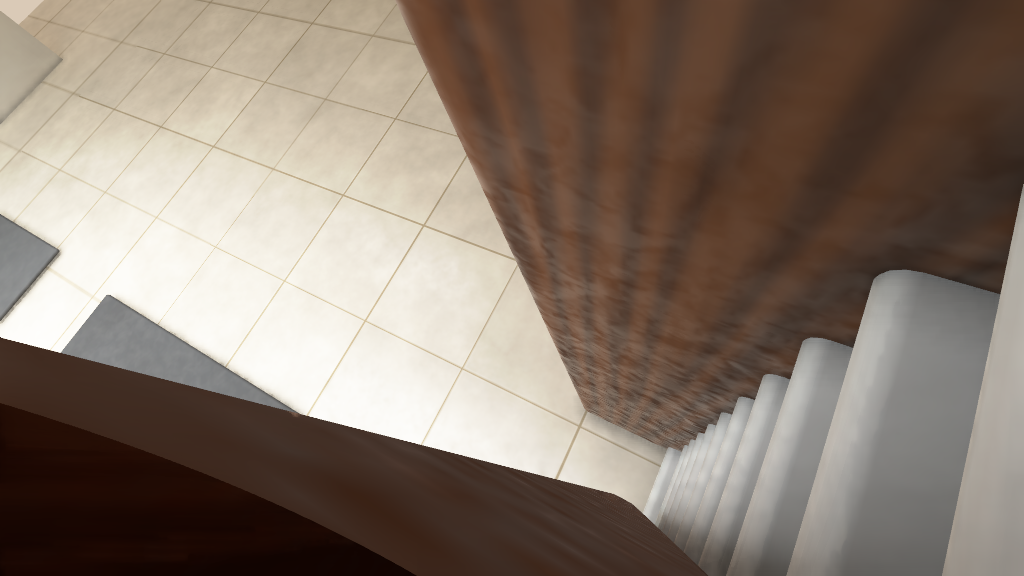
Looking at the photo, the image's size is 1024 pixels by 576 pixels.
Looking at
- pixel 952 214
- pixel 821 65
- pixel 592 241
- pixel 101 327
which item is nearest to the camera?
pixel 821 65

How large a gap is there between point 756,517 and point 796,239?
7.85 inches

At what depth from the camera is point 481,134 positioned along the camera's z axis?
13.38 inches

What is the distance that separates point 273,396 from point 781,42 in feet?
6.417

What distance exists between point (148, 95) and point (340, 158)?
149.6cm

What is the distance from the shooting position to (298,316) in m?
1.905

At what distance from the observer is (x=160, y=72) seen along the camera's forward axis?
9.211 feet

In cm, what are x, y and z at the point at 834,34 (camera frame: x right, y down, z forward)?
(11.5, -9.0, 17.0)

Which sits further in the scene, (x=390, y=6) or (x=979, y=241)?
(x=390, y=6)

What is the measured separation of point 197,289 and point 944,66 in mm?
2448

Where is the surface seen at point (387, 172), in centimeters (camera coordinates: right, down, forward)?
(-55.3, -51.3, 210.9)

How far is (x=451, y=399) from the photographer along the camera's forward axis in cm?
163.2

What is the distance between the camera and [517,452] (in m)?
1.516

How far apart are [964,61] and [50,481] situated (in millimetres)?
253

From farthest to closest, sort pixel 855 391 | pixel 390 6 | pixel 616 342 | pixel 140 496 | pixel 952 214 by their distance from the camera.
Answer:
pixel 390 6, pixel 616 342, pixel 855 391, pixel 952 214, pixel 140 496

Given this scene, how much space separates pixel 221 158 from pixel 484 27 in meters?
2.632

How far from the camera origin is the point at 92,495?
0.070 m

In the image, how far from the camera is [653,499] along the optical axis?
4.193 feet

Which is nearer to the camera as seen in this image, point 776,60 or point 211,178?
point 776,60

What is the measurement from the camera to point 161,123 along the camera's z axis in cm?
260.8

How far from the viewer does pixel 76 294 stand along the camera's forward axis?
7.299 feet

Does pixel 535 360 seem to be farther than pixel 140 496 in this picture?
Yes

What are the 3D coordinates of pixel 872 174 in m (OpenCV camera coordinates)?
(0.163, -0.051, 0.214)
